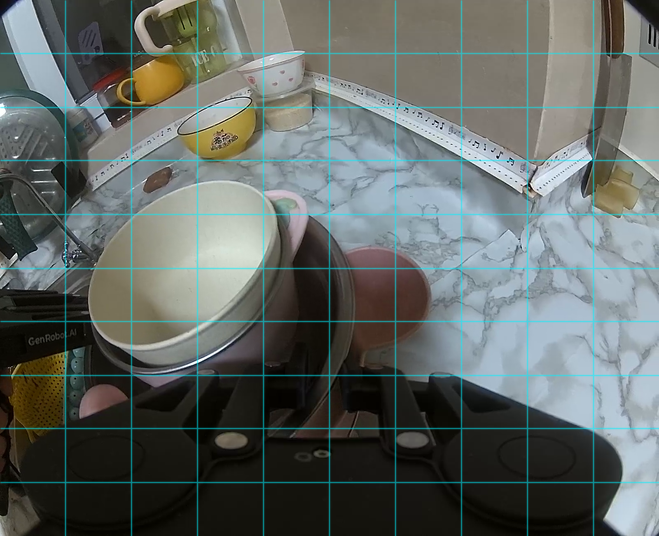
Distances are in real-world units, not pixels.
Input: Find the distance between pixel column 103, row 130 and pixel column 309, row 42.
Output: 0.404 m.
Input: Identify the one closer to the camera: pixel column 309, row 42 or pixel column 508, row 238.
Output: Pixel column 508, row 238.
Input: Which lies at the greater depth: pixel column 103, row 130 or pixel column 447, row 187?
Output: Pixel column 103, row 130.
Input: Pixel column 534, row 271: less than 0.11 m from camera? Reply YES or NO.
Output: NO.
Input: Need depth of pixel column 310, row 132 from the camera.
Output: 0.441 m.
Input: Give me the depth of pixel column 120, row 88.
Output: 0.354 m.
